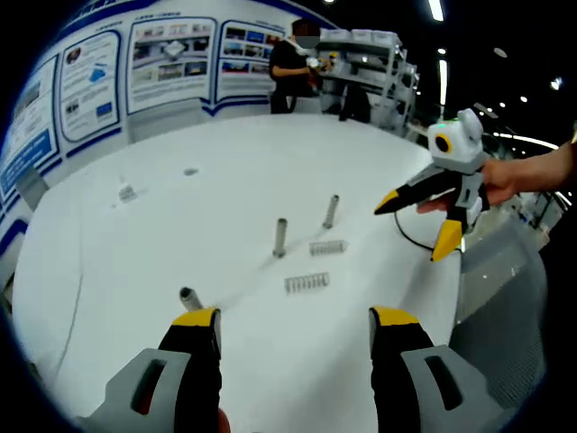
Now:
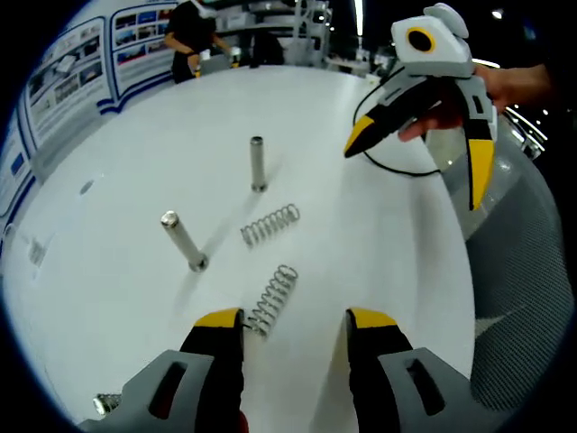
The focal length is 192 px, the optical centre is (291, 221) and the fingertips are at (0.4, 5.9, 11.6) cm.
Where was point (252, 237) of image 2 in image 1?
[315, 250]
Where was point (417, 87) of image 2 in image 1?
[436, 175]
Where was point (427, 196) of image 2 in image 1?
[433, 265]
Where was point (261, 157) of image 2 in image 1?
[335, 209]
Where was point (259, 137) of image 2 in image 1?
[337, 196]
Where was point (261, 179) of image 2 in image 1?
[330, 221]
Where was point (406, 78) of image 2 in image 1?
[431, 168]
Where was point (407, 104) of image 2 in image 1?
[426, 187]
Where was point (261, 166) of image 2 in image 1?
[332, 214]
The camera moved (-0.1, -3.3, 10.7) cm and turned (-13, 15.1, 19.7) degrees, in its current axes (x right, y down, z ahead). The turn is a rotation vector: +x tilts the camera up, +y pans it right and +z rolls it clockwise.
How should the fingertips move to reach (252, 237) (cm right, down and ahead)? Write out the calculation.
Same point in image 1: (315, 250)
Lens distortion: small
Without the rotation = (315, 250) rotated by (13, -15.1, -19.7) degrees = (266, 206)
Parallax in y = 206 - 237 = -31 px
Pixels from centre = 206 - 221 = -15 px
Depth = (focal length * move down - pixels from centre * move ahead) / parallax = (192 * (-3.3) - (-15) * 10.7) / (-31) = (-633.6 - (-160.5)) / (-31) = -473.1 / (-31) = 15.3 cm
Right of the camera: about -3.2 cm
Down from the camera: about 1.4 cm
Offset = (right, down, depth) - fingertips = (-3.2, 1.4, 15.3) - (0.4, 5.9, 11.6) = (-3.6, -4.5, 3.7) cm
Between the fingers? no
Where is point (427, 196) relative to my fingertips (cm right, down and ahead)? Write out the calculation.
Same point in image 1: (433, 265)
Lens distortion: too large to triangulate
Estimated depth: about 21.9 cm
Right of the camera: about 19.1 cm
Down from the camera: about -3.5 cm
Offset = (right, down, depth) - fingertips = (19.1, -3.5, 21.9) - (0.4, 5.9, 11.6) = (18.7, -9.4, 10.3) cm
Between the fingers? no
